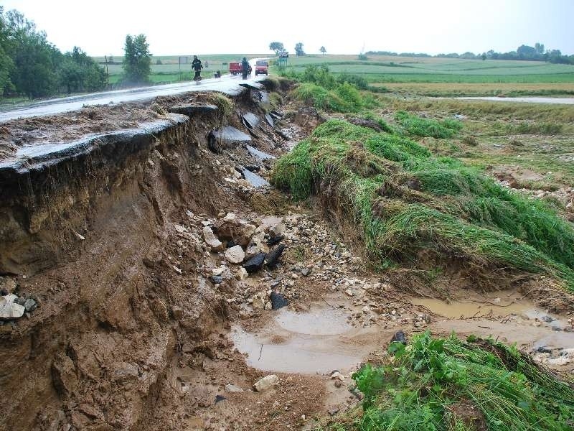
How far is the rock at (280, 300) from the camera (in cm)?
554.7
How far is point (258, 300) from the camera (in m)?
5.504
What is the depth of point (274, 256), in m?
6.266
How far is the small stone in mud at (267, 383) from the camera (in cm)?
415.2
